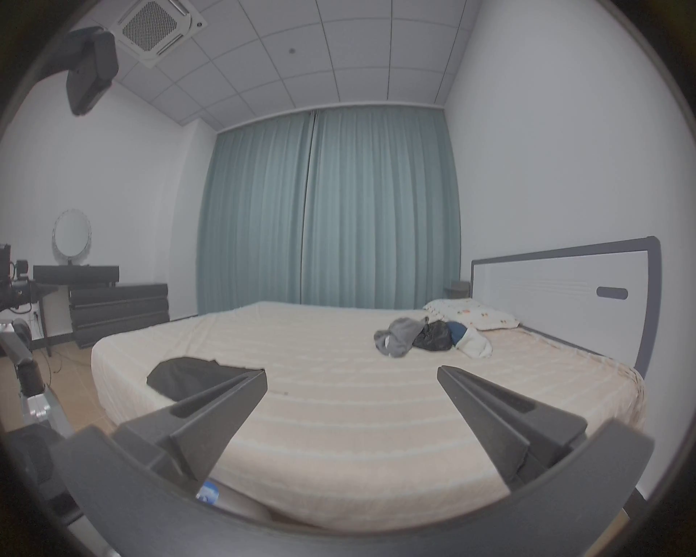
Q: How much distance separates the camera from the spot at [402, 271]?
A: Approximately 1.87 meters.
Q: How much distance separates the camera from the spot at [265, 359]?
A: Approximately 0.59 meters.
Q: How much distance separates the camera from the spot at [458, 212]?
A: Approximately 1.80 meters.
